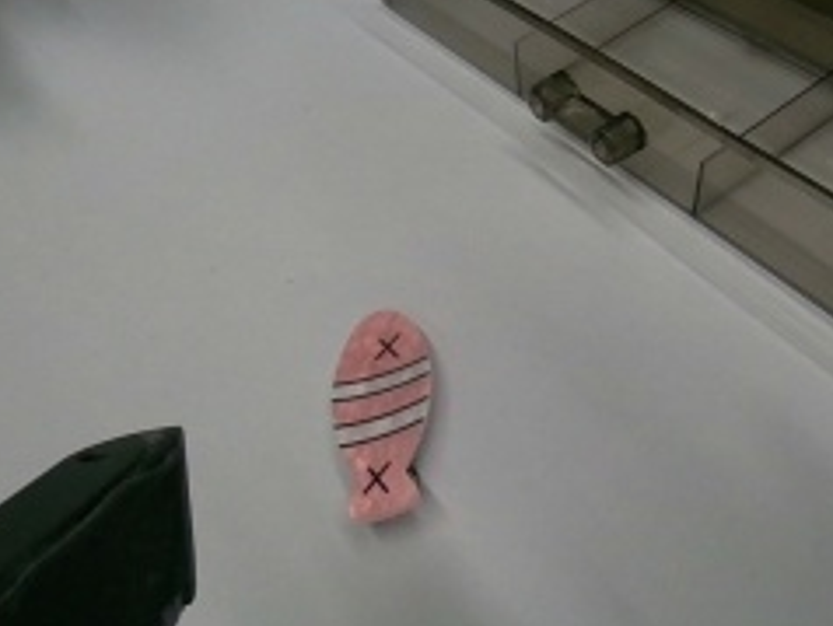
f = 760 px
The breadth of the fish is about 2.2 centimetres.
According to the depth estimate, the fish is 17.8 centimetres from the camera.
